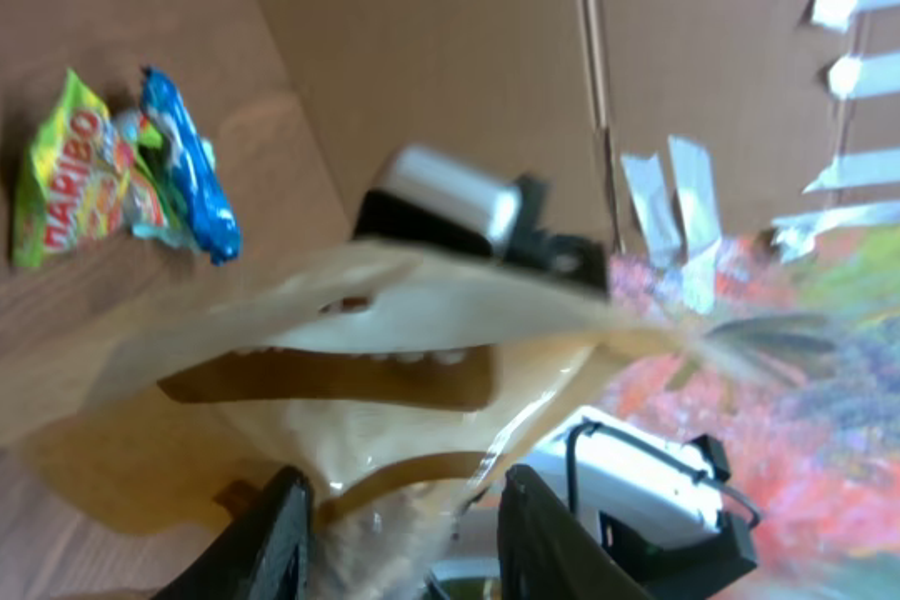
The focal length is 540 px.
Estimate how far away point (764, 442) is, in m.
1.16
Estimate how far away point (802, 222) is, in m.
0.88
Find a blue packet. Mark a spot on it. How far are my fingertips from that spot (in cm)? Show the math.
Where the fingertips would meet: at (392, 493), depth ≈ 9.5 cm
Blue packet: at (209, 215), depth ≈ 49.8 cm
Forward = object depth − fingertip depth = 49.8 − 9.5 = 40.3 cm
Right of the fingertips ≈ -17.3 cm
Down from the fingertips ≈ -11.3 cm
Total distance = √(forward² + right² + down²) = √(40.3² + (-17.3)² + (-11.3)²) = 45.3 cm
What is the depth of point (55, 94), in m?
0.44
